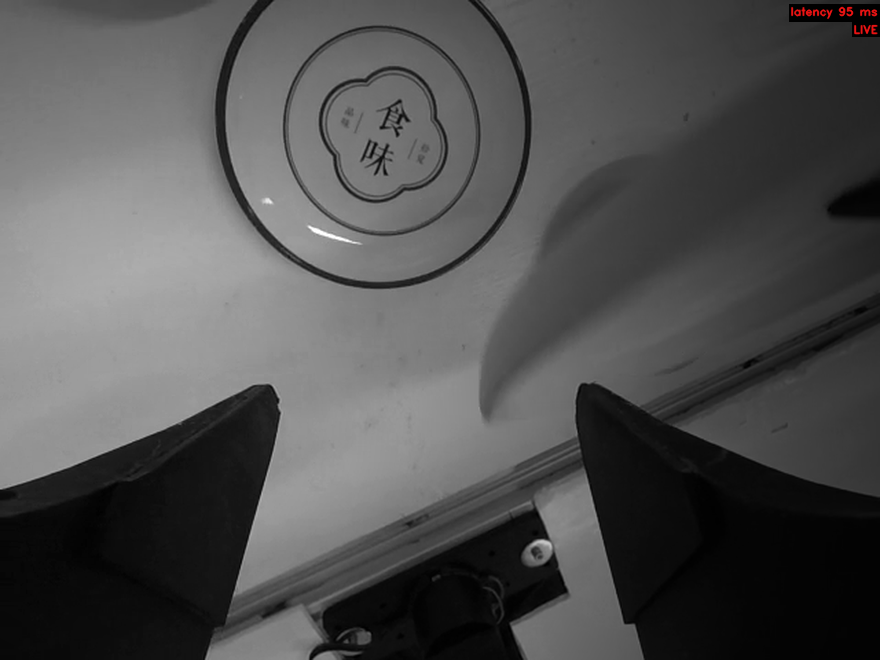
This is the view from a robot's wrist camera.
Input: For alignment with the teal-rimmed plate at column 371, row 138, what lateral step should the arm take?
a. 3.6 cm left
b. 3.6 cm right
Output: a
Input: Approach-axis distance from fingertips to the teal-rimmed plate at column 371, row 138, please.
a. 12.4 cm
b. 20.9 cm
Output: b
